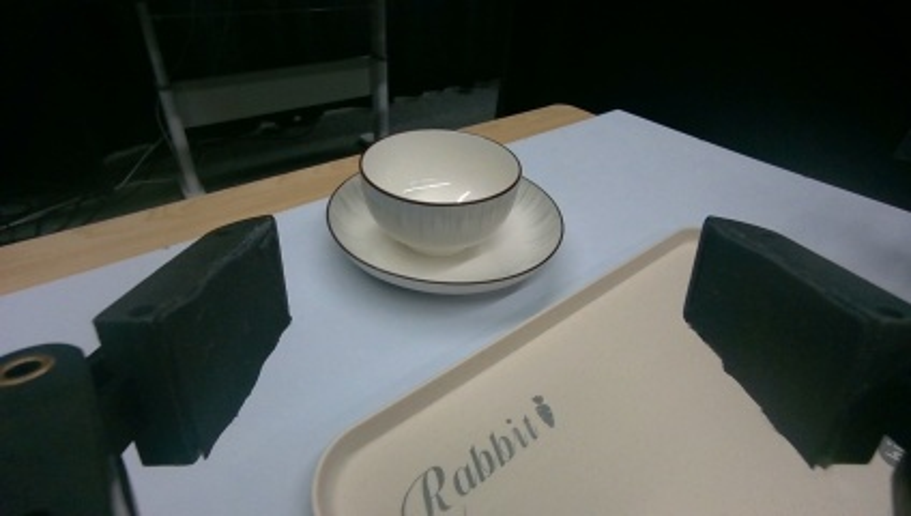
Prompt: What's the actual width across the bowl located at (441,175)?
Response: 0.101 metres

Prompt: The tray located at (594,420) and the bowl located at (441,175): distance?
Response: 0.221 metres

